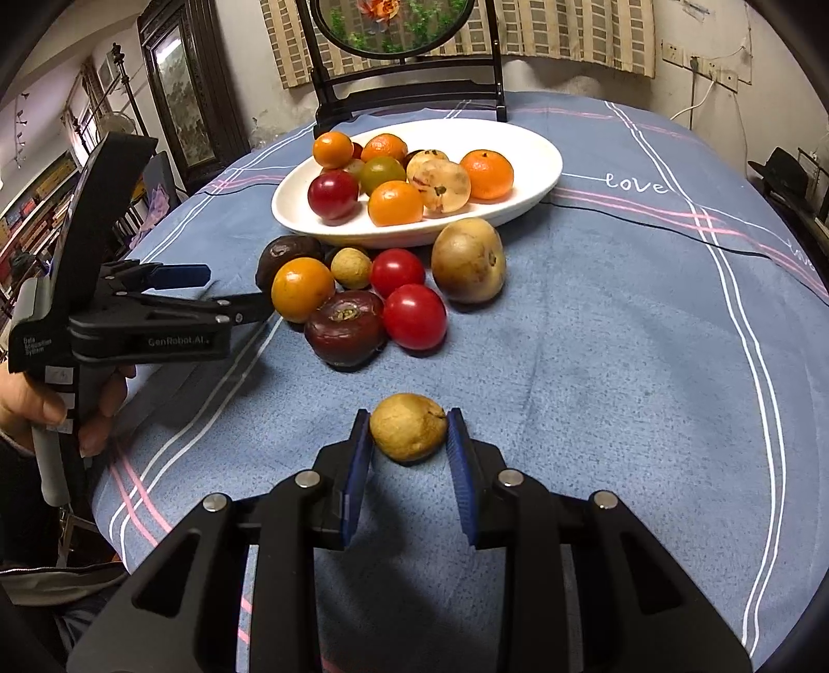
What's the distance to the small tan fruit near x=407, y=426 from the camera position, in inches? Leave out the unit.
4.2

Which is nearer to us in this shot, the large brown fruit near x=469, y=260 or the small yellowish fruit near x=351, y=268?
large brown fruit

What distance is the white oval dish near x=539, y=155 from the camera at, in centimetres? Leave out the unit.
23.4

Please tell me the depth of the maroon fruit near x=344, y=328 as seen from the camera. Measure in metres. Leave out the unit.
0.147

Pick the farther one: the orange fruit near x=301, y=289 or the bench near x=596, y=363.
orange fruit

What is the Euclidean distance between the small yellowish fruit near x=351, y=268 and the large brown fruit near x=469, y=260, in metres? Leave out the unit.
0.073

